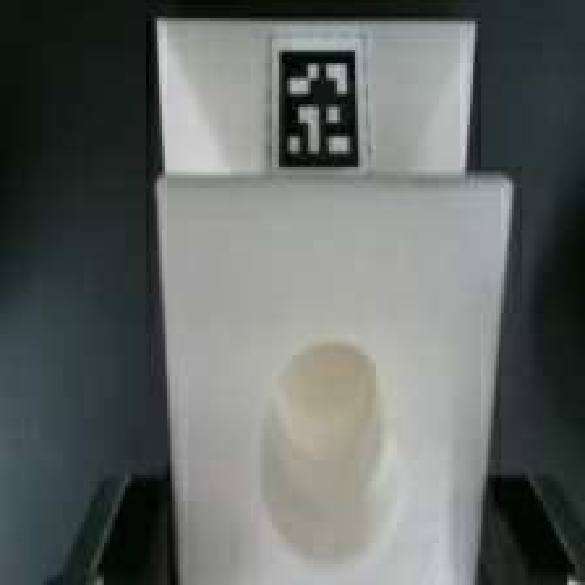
[request] Quick one: depth of the point at (518, 301)?
A. 0.137m B. 0.704m C. 0.236m D. 0.408m
[reply] A.
[request] Is it the case that the point at (118, 463) lies farther from the camera than the point at (152, 30)?
A. No B. Yes
[reply] B.
[request] How far off is the point at (494, 84) from whoever took this picture?
A. 0.125m B. 0.027m C. 0.059m D. 0.268m
[reply] A.
[request] How much distance lies between the point at (518, 301) and the point at (152, 30), point to point?
A. 0.075m B. 0.125m
[reply] B.
[request] So how far away from us is the point at (152, 453) in this picture?
A. 0.046m B. 0.145m C. 0.257m D. 0.082m
[reply] B.
[request] Distance of the point at (471, 134) from camera < 0.09m?
A. Yes B. No
[reply] B.
[request] Depth estimate for the point at (144, 471), please.
A. 0.225m B. 0.146m C. 0.345m
[reply] B.
